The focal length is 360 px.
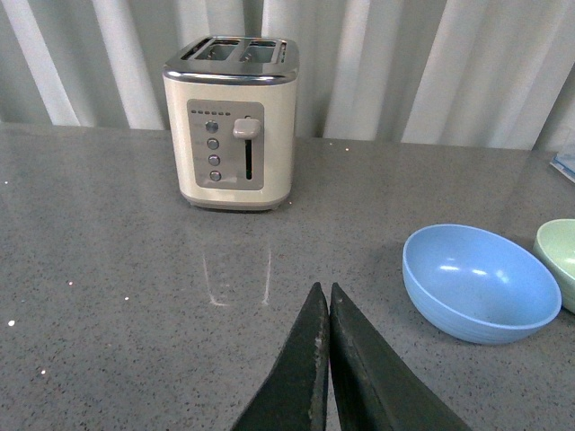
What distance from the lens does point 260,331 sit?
1.068 feet

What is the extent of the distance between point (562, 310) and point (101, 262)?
0.489m

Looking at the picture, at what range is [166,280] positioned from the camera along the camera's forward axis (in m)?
0.375

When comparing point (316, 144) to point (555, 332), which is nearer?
point (555, 332)

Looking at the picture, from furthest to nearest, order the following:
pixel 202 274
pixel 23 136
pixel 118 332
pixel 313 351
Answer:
1. pixel 23 136
2. pixel 202 274
3. pixel 118 332
4. pixel 313 351

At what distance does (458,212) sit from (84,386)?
19.11 inches

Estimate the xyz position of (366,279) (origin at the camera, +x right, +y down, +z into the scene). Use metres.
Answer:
(0.085, 0.064, 0.387)

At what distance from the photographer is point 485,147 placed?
0.718 metres

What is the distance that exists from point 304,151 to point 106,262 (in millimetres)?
395

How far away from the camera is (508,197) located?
552 mm

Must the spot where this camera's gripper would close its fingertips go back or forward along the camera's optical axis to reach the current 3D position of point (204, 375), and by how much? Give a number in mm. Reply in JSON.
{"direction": "forward", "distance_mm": 186}

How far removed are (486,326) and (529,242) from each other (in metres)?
0.245

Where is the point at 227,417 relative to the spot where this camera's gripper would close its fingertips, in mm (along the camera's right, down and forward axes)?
(-53, 123, 160)

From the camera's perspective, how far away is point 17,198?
496mm

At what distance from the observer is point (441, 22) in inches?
22.69

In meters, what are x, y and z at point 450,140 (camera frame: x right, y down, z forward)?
(0.328, -0.161, 0.716)

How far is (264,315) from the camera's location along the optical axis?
34.2cm

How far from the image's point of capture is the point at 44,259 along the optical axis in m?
0.394

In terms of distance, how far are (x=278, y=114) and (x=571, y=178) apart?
522 mm

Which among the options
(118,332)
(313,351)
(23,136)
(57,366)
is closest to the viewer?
(313,351)

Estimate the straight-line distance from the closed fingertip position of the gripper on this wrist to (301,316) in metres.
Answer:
0.020

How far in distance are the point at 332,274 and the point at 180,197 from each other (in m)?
0.253

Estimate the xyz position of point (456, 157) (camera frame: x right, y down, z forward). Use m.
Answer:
(0.319, -0.119, 0.670)

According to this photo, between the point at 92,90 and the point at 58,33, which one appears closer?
the point at 58,33

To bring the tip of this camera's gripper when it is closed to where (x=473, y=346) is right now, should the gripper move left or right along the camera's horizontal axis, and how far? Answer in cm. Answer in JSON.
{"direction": "right", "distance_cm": 15.9}

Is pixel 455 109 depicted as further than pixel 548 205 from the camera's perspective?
Yes

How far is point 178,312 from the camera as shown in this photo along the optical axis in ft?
1.115
